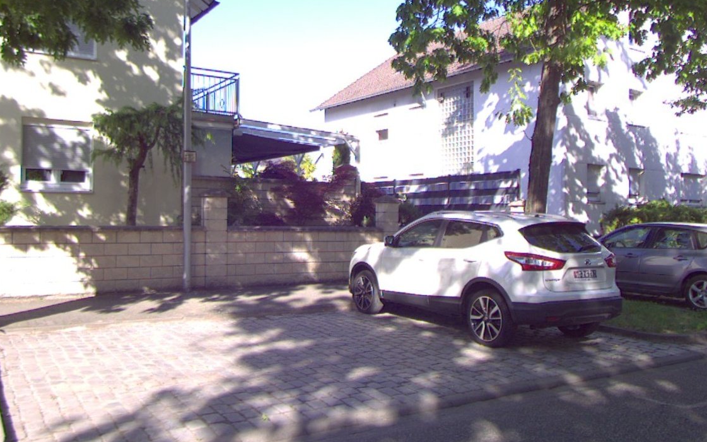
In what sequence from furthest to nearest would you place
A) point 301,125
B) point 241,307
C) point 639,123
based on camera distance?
point 639,123, point 301,125, point 241,307

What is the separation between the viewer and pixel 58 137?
40.5 feet

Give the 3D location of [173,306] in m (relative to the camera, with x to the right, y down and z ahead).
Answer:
(-2.67, 1.21, 8.98)

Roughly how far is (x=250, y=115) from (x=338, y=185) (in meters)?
2.99

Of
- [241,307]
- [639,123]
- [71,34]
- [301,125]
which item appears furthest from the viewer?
[639,123]

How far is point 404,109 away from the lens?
27288 mm

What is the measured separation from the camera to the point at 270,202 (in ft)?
49.6

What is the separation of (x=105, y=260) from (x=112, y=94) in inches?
170

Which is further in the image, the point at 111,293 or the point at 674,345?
the point at 111,293

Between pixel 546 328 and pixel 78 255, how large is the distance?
7265 millimetres

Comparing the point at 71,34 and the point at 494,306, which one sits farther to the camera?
the point at 494,306

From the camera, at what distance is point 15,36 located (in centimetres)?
674

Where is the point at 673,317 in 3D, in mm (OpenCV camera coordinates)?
(4504, 1300, 9275)

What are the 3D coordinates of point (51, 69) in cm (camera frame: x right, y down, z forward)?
(-616, -297, 1210)

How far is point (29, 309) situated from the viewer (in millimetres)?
8258

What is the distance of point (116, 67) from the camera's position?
42.2ft

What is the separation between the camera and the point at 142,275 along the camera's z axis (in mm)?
10555

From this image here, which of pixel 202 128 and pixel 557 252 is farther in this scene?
pixel 202 128

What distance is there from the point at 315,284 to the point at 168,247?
2.74 m

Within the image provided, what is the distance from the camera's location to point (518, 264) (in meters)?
7.43

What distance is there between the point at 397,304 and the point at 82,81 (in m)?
7.86

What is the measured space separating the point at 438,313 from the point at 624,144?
16.6 meters

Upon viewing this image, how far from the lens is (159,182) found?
44.3 feet
